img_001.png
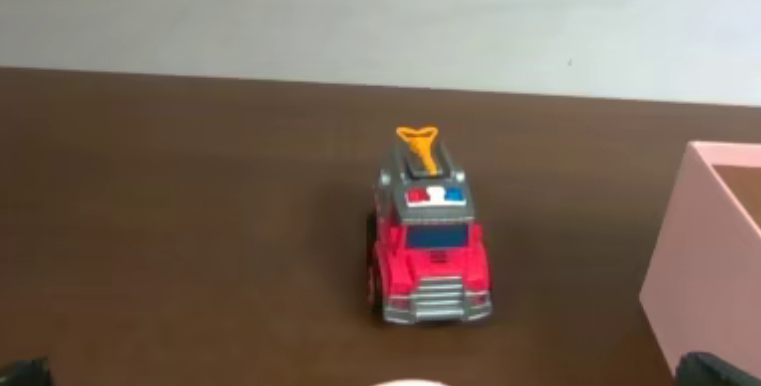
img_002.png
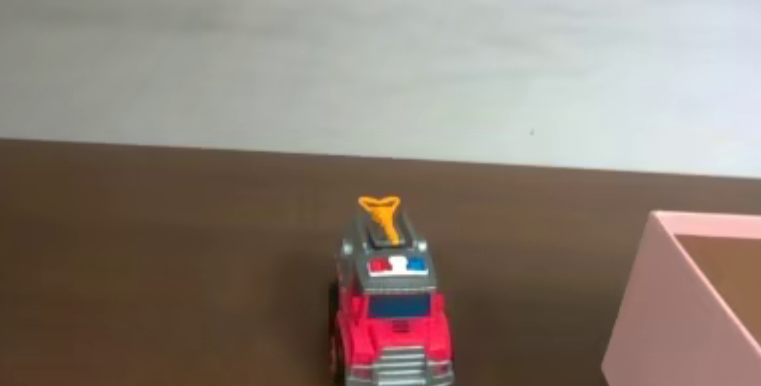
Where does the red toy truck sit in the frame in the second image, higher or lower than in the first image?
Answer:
lower
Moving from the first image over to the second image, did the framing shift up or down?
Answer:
up
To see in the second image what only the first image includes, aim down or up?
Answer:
down
